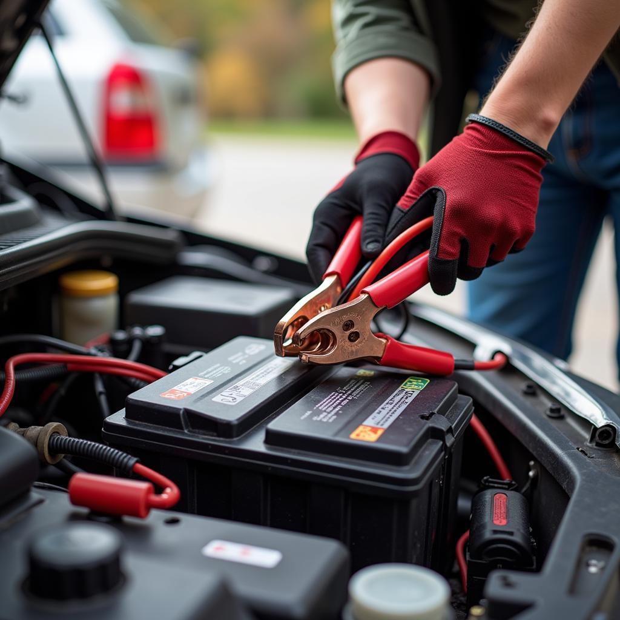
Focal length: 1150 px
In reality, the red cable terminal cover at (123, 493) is 32 millimetres wide.
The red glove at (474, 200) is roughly 99 millimetres across.
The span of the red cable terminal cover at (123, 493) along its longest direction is 67 millimetres.
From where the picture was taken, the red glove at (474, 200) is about 861 millimetres away.
